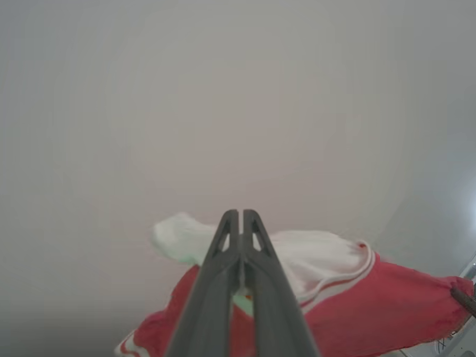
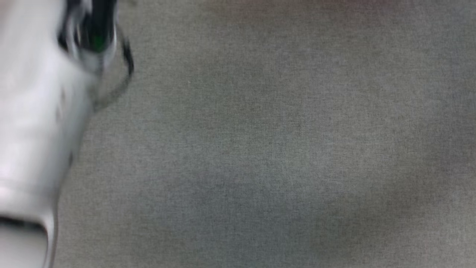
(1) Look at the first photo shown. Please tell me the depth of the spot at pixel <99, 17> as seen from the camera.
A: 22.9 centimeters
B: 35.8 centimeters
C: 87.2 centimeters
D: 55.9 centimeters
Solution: A
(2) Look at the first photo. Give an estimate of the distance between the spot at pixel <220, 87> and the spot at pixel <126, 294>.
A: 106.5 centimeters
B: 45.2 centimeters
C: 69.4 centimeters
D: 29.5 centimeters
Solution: D
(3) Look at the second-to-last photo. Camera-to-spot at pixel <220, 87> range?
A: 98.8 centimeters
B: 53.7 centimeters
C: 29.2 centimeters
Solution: C
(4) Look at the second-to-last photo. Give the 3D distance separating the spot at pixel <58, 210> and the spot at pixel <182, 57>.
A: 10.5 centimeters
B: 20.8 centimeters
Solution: B
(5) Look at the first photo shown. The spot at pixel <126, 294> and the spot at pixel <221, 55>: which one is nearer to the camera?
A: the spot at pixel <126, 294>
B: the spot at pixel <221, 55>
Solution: B
